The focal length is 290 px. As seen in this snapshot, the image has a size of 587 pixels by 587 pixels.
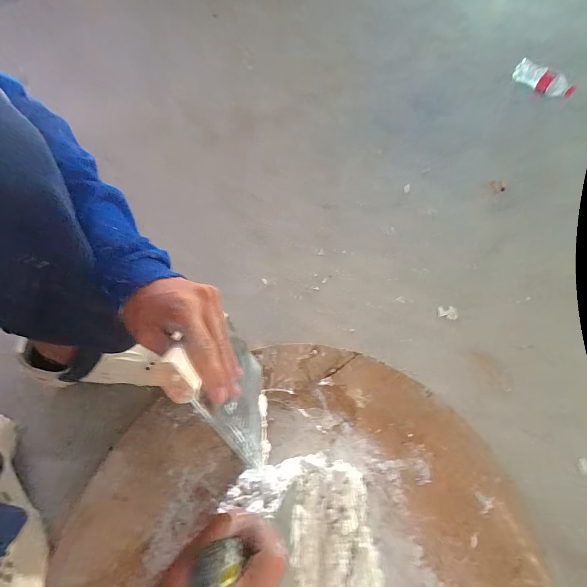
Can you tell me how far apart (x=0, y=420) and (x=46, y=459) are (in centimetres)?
9.4

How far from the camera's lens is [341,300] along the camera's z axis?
0.549 m

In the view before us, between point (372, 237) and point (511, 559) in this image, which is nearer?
point (511, 559)

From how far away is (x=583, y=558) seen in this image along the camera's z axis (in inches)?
13.89

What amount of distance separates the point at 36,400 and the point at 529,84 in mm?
1687

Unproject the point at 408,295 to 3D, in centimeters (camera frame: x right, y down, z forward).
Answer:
(22.8, 0.3, 55.1)

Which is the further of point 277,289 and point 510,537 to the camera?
point 277,289

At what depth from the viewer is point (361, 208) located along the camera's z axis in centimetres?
66.7

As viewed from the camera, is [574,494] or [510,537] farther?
[574,494]

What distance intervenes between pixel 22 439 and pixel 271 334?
392 mm

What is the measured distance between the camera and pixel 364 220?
0.657m

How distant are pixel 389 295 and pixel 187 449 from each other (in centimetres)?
42.6

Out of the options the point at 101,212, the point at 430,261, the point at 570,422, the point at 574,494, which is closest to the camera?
the point at 101,212

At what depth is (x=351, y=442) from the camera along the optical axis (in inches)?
16.07

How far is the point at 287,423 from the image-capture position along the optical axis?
425mm

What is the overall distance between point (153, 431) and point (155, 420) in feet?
0.051

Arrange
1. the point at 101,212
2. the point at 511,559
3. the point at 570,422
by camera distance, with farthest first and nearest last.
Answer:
the point at 570,422 > the point at 511,559 > the point at 101,212

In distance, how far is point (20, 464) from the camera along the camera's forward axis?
1.387ft

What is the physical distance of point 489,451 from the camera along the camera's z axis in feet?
1.312

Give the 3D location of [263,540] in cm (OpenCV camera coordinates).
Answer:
(-2.1, 17.9, 20.9)

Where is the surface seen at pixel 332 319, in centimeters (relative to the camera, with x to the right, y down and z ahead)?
(7.4, 4.9, 53.0)

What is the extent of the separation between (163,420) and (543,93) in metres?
1.527

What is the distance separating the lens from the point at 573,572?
347 mm
